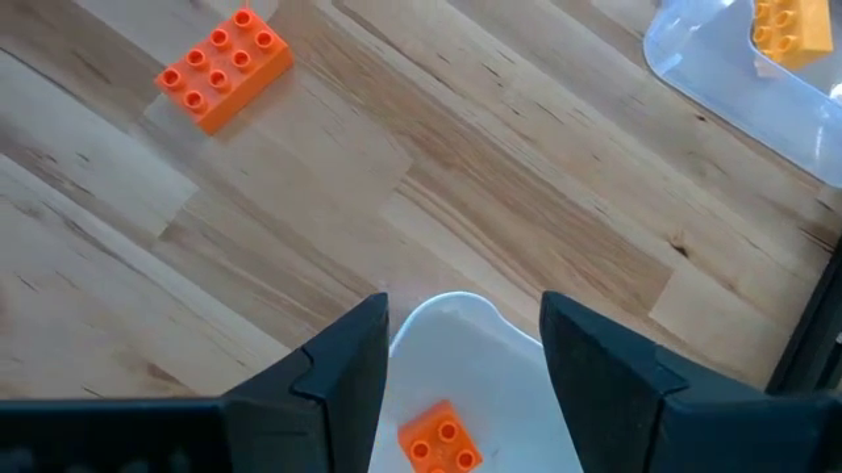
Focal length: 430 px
Suppose the orange block seen at [215, 80] and the yellow-orange block seen at [791, 34] swapped spots. In the image, which side of the orange block seen at [215, 80] would the yellow-orange block seen at [791, 34] then be on: right or left?
left
Seen from the camera, does reaching the yellow-orange block seen at [791, 34] from its left put the hand between the orange block seen at [215, 80] and the yellow-orange block seen at [791, 34]?
yes
